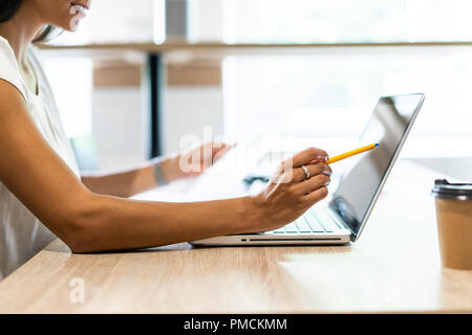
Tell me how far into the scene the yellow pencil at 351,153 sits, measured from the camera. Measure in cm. ~118.9 cm
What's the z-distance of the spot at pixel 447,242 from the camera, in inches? ~41.6 in
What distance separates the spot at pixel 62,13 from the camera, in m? ~1.415 m
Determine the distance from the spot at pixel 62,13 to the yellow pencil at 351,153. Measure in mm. ~578 mm
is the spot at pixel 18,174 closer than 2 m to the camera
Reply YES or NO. YES
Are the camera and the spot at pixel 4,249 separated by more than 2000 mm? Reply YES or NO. NO
